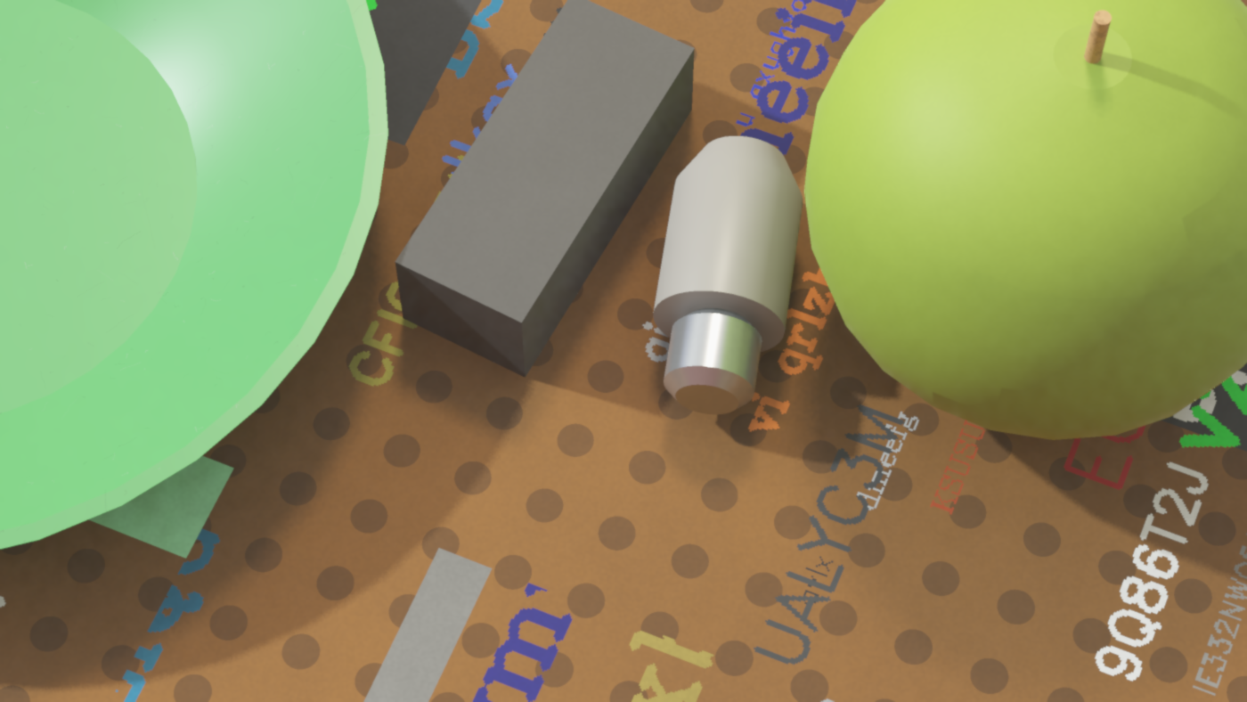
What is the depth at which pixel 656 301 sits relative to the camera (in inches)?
18.96

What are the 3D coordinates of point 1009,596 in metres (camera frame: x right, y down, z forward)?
(0.061, 0.039, 0.472)

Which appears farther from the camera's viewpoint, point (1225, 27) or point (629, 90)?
point (629, 90)

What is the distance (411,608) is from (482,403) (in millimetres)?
38

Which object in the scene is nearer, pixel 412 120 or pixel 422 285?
pixel 422 285

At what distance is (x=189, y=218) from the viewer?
1.638ft

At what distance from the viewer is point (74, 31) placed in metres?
0.517

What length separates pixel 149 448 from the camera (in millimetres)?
461

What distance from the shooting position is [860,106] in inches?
17.51

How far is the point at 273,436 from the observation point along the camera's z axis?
485 millimetres

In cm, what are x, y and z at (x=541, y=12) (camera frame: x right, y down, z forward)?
(-1.5, -6.0, 52.3)

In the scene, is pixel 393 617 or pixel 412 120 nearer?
pixel 393 617

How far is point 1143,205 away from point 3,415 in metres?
0.187

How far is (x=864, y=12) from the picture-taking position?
1.717ft

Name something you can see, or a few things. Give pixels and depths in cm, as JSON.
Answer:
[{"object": "block", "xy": [546, 184], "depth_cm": 48.5}]

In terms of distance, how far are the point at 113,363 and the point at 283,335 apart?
0.113 ft

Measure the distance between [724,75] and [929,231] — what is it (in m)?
0.093

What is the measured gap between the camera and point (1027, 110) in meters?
0.429
